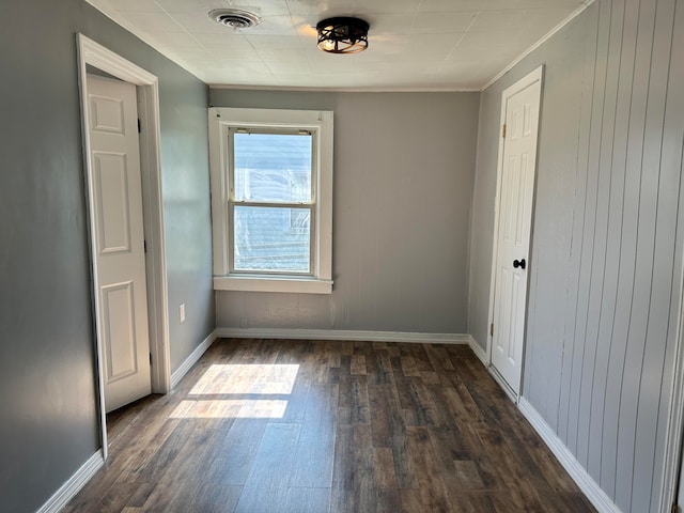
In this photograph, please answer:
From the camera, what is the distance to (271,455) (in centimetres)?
227

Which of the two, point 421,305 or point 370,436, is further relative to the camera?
point 421,305

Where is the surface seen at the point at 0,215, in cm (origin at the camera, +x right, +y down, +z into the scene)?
(-121, -15, 151)

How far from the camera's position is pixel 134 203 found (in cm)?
265

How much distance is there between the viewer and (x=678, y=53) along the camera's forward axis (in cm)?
147

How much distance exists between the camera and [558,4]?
2016 mm

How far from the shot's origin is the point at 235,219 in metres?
3.95

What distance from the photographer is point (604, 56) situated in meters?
1.91

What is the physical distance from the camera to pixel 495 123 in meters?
3.36

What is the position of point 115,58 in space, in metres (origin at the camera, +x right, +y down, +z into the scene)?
(-1.18, -1.04, 2.23)

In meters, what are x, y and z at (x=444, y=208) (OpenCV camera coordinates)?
(0.92, -0.43, 3.85)

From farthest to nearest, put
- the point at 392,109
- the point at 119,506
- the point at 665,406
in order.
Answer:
1. the point at 392,109
2. the point at 119,506
3. the point at 665,406

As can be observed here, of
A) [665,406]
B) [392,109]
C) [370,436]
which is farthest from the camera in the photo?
[392,109]

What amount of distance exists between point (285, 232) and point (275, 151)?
2.43 ft

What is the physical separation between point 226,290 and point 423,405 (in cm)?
211

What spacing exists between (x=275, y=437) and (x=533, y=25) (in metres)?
2.65

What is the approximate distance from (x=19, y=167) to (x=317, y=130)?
8.32ft

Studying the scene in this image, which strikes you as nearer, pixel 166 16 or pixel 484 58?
pixel 166 16

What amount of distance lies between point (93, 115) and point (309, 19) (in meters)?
1.31

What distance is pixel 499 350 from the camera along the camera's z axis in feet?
10.5

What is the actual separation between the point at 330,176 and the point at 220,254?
1237 mm

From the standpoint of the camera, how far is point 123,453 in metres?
2.28
